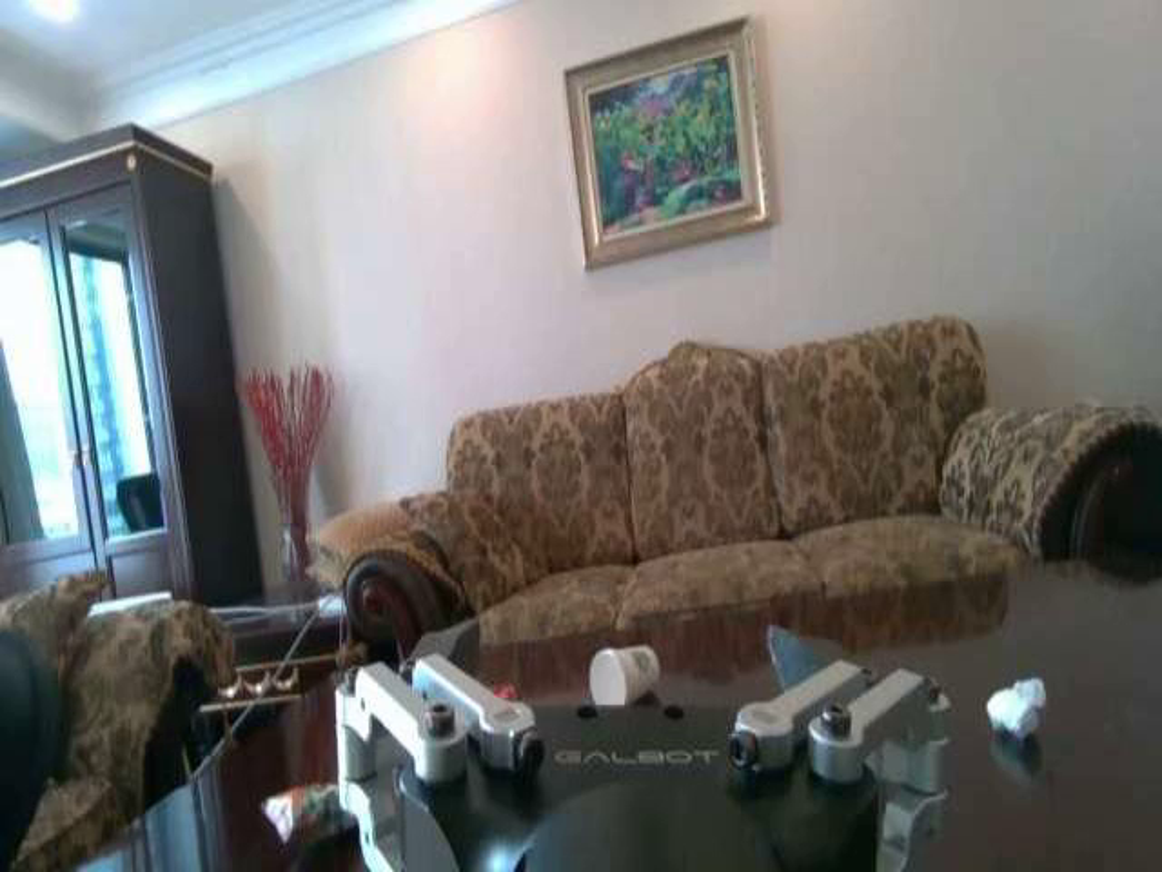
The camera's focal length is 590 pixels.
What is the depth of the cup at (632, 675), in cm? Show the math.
Real size ≈ 11.1 cm
Opposite edges: (589, 675), (659, 675)
Size in the image = 659 - 589 = 70 px
Depth = focal length * real size / size in the image = 590 * 11.1 / 70 = 93.6 cm
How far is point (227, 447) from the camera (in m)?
2.82
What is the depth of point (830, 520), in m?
2.09
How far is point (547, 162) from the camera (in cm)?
264.1
